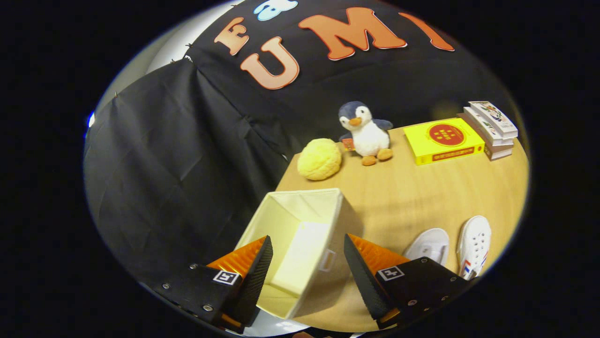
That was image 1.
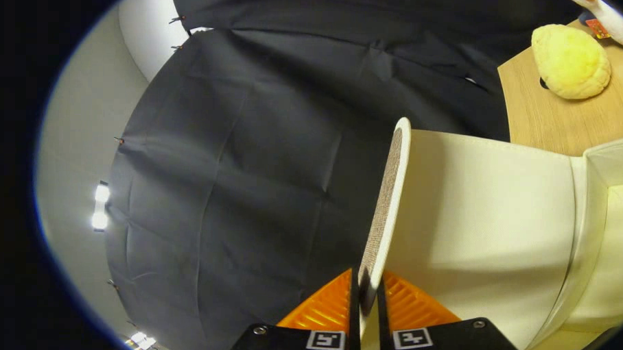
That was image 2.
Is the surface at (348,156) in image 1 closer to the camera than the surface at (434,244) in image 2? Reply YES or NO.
NO
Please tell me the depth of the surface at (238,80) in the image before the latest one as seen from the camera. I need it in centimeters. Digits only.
67.2
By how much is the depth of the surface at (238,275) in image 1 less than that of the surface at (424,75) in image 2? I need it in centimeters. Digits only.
58.6
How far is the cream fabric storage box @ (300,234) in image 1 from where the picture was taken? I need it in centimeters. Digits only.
40.4
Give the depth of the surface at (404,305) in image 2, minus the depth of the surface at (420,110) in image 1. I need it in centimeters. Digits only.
-36.4
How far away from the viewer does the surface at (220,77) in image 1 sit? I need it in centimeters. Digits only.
66.1
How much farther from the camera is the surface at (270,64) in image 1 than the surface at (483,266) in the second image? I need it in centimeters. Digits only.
40.0
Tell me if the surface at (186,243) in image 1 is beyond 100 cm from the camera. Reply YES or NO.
NO
